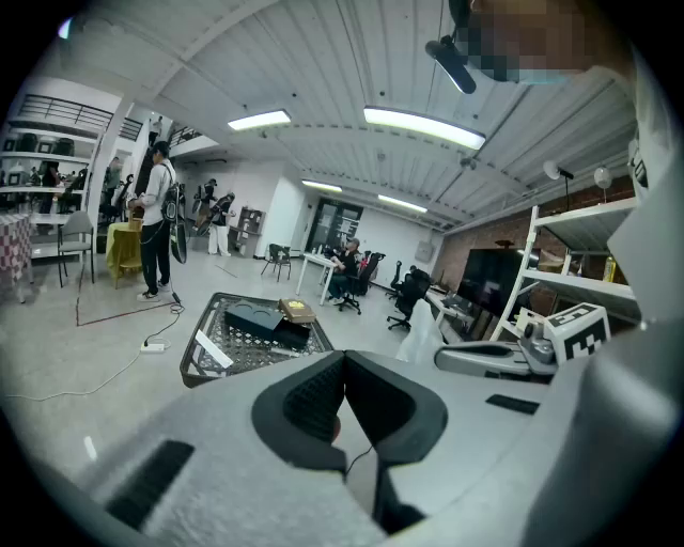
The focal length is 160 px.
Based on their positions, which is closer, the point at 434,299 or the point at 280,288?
the point at 434,299

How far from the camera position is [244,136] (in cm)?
254.2

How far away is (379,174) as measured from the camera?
3.340 meters

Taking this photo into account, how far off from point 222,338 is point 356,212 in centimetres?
486.3

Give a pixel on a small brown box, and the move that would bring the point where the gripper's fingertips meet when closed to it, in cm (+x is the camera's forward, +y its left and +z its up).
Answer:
(297,311), offset (78.3, 26.1, -16.9)

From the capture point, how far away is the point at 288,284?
10.453 ft

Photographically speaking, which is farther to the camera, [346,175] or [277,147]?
[346,175]

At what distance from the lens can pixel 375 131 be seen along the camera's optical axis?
194.1 centimetres

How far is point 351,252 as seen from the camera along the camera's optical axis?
2.827 m

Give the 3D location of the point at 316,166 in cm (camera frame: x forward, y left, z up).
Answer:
(381.2, 66.5, 282.9)

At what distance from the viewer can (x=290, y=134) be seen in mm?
2310

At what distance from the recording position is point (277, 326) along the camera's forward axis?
2.260 feet

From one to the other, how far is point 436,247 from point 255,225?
5.282m

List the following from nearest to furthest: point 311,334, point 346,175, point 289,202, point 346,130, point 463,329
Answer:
point 311,334
point 463,329
point 346,130
point 346,175
point 289,202

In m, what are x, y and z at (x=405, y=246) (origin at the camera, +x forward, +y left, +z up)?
(4.688, -1.930, 0.802)

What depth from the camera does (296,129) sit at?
225.7cm

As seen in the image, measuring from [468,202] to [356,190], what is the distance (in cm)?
302.9

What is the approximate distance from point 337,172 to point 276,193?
174.0 centimetres

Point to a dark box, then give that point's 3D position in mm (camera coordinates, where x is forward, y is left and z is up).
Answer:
[254,319], at (644, 381, -208)
